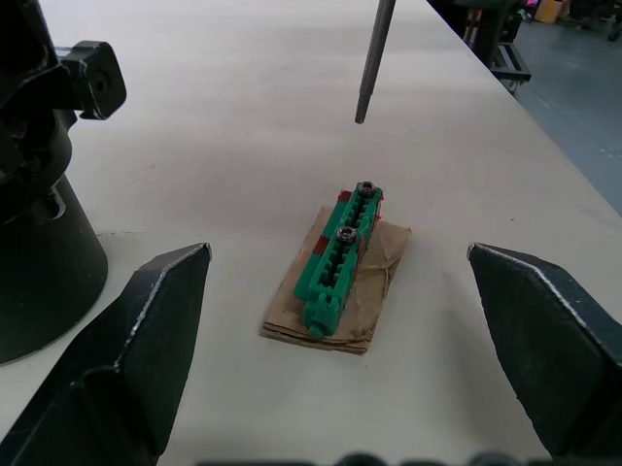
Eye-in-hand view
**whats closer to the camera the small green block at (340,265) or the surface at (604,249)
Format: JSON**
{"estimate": "small green block at (340,265)"}

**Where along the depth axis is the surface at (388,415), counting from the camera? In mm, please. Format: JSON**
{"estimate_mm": 89}

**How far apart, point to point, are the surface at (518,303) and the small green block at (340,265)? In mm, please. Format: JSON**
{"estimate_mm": 41}

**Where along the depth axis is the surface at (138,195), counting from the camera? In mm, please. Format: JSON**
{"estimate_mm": 145}

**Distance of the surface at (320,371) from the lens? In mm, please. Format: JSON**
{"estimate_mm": 96}

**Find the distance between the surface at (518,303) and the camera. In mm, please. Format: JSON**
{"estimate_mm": 79}

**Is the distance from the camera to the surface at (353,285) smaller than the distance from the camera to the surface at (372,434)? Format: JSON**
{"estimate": false}

